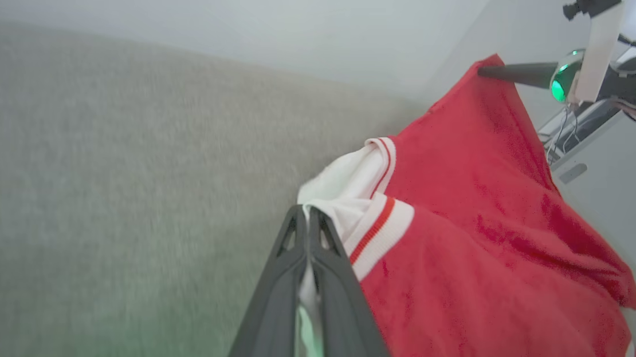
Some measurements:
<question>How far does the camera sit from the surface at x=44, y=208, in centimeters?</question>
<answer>11.9cm</answer>
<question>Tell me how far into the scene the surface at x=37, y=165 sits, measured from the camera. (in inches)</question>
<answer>5.1in</answer>
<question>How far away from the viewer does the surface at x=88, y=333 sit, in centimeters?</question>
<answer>10.2cm</answer>
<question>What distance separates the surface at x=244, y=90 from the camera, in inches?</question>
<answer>9.0in</answer>
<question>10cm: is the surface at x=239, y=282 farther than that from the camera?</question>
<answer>yes</answer>
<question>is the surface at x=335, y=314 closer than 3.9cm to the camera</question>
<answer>no</answer>
